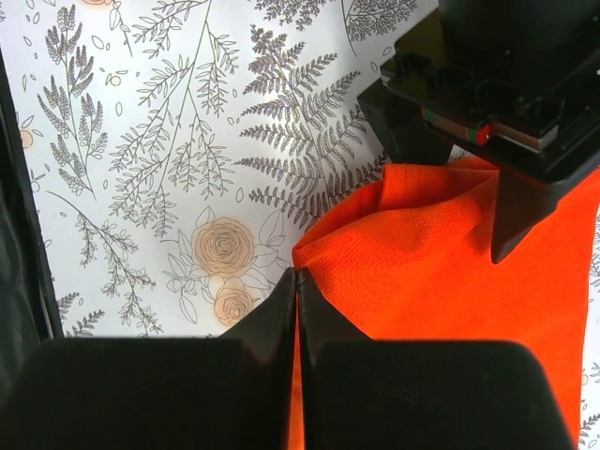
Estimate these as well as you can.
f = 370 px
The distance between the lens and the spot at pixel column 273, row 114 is 0.228 m.
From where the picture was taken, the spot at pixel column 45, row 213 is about 0.231 m away.
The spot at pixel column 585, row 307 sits 0.234 m from the camera.
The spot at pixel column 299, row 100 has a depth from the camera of 0.228 m.
